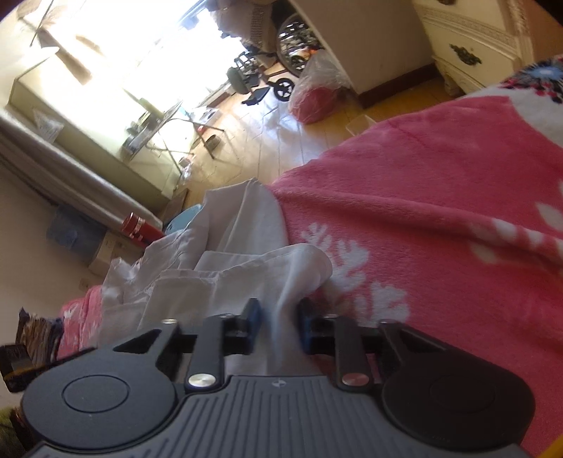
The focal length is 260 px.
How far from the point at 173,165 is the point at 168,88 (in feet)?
3.43

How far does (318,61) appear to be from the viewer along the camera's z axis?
109.4 cm

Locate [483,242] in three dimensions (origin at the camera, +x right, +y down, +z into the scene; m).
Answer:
(0.109, 0.001, 0.110)

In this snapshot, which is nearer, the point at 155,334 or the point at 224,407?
the point at 224,407

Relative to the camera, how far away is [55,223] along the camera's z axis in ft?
4.07

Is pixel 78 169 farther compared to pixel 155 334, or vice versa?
pixel 78 169

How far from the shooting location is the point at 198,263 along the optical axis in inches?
9.27

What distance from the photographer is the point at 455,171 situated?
0.459 ft

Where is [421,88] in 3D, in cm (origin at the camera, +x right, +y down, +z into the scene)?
(60.3, -65.2, 86.7)

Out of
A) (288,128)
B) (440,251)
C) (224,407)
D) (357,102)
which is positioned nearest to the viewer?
(224,407)

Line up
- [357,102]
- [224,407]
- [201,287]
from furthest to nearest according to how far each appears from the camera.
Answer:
[357,102]
[201,287]
[224,407]

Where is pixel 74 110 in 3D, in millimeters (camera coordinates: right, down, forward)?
(-1460, -933, 1264)

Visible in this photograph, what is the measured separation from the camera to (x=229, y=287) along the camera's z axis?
178mm

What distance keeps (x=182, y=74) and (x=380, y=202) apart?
3031mm

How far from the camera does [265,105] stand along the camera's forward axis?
176.3 centimetres

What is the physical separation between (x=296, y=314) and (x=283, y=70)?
1.66 meters

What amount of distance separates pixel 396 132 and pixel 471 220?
113 millimetres

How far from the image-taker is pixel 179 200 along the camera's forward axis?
5.756ft

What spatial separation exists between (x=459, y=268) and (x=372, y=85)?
1131 mm

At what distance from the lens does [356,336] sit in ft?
0.27

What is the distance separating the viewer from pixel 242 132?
174.4cm

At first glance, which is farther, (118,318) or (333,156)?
(118,318)
